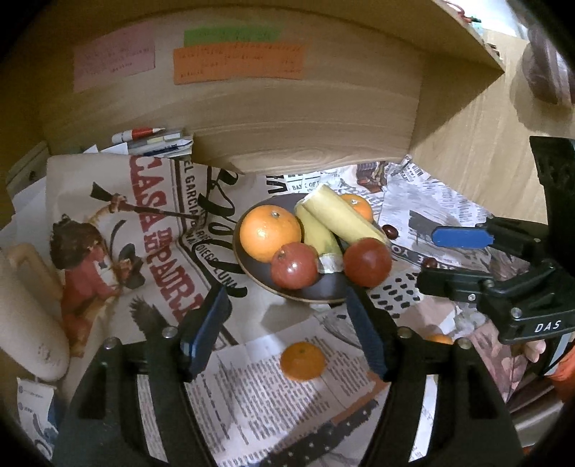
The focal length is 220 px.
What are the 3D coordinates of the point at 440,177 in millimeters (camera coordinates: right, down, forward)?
(358, -126, 415)

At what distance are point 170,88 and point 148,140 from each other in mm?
90

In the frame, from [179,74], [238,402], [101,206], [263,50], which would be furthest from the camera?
[263,50]

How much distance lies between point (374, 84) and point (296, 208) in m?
0.324

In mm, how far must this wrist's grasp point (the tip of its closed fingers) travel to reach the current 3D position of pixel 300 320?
87

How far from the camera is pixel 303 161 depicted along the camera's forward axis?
413 mm

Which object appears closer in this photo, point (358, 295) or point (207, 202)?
point (358, 295)

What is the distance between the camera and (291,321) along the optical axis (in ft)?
0.653

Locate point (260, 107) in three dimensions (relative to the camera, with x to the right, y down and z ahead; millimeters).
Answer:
(-45, -203, 320)

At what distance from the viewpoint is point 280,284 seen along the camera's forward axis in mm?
199

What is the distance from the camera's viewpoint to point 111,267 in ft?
0.633

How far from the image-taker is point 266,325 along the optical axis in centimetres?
19.4

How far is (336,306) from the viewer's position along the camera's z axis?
0.703ft

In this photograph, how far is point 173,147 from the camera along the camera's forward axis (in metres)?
0.222

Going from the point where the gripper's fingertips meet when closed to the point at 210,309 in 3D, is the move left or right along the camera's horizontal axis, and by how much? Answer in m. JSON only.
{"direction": "left", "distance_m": 0.034}

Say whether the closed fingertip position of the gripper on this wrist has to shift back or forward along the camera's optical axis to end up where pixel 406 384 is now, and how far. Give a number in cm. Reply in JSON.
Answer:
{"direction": "back", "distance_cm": 8.4}

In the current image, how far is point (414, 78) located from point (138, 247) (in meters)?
0.622

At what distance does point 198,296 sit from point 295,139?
30.9cm

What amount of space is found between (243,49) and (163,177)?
23.1 cm

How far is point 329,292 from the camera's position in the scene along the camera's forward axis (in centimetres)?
21.4

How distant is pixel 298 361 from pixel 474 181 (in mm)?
471

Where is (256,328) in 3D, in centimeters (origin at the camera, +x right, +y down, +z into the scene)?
(-3.0, 9.2, 19.1)

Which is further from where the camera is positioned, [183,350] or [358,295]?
[358,295]

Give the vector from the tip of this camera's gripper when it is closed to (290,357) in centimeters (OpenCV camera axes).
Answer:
(0.2, 6.0, 1.5)

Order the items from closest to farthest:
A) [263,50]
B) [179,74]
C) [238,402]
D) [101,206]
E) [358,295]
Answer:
[358,295], [238,402], [101,206], [179,74], [263,50]

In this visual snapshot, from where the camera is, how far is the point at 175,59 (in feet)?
0.712

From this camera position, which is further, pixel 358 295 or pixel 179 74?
pixel 179 74
